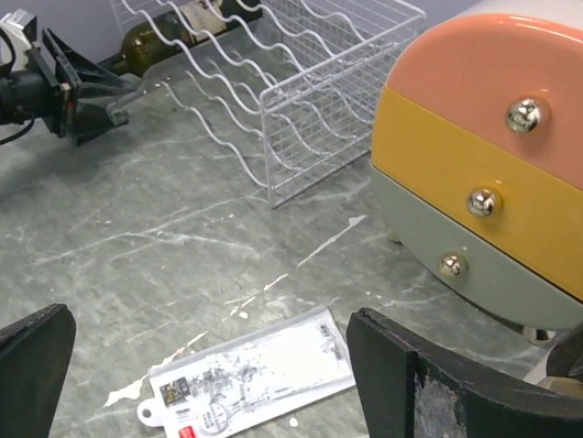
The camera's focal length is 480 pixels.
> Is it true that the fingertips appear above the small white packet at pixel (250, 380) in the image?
Yes.
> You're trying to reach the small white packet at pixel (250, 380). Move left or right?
Looks like right.
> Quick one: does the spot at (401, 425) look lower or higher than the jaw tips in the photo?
The spot at (401, 425) is lower in the photo.
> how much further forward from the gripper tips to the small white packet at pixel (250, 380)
I'd say 10.7 cm.
